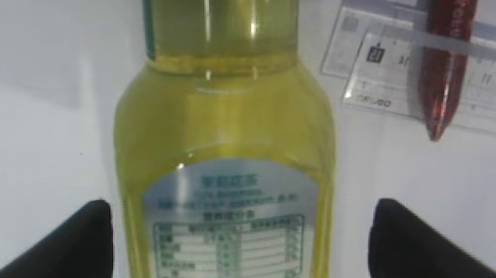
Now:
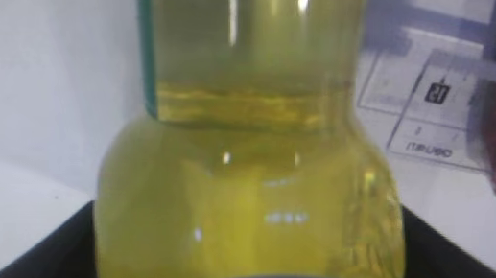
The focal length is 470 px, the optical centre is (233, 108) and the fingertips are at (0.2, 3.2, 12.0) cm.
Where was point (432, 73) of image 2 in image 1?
[372, 41]
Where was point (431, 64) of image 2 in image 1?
[369, 32]
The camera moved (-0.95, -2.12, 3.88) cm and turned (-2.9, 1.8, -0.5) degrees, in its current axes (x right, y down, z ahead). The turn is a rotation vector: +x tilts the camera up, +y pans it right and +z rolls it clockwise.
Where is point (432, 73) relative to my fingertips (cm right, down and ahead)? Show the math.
In image 1: (372, 41)
Lens distortion: small
Corrected for the turn = (372, 41) rotated by (2.9, -1.8, 0.5) degrees = (358, 18)
Disparity in x = 358 − 432 = -74 px
Pixels from centre = 358 − 233 = 125 px
Depth = (focal length × move right − pixels from centre × move ahead) / disparity = (470 × (-0.95) − 125 × 3.88) / (-74) = (-446.5 − 485) / (-74) = -931.5 / (-74) = 12.6 cm
Right of the camera = (x − centre x) × depth / focal length = (432 − 233) × 12.6 / 470 = 5.3 cm
Down from the camera = (y − centre y) × depth / focal length = (73 − 108) × 12.6 / 470 = -0.9 cm
From the fingertips = (right, down, depth) − fingertips = (5.3, -0.9, 12.6) − (0.2, 3.2, 12.0) = (5.1, -4.1, 0.6) cm
Between the fingers? no
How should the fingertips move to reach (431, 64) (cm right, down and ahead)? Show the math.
In image 1: (369, 32)
Lens distortion: small
Corrected for the turn = (369, 32) rotated by (2.9, -1.8, 0.5) degrees = (355, 9)
Disparity in x = 355 − 431 = -76 px
Pixels from centre = 355 − 233 = 122 px
Depth = (focal length × move right − pixels from centre × move ahead) / disparity = (470 × (-0.95) − 122 × 3.88) / (-76) = (-446.5 − 473.36) / (-76) = -919.86 / (-76) = 12.1 cm
Right of the camera = (x − centre x) × depth / focal length = (431 − 233) × 12.1 / 470 = 5.1 cm
Down from the camera = (y − centre y) × depth / focal length = (64 − 108) × 12.1 / 470 = -1.1 cm
From the fingertips = (right, down, depth) − fingertips = (5.1, -1.1, 12.1) − (0.2, 3.2, 12.0) = (4.9, -4.3, 0.1) cm
Between the fingers? no
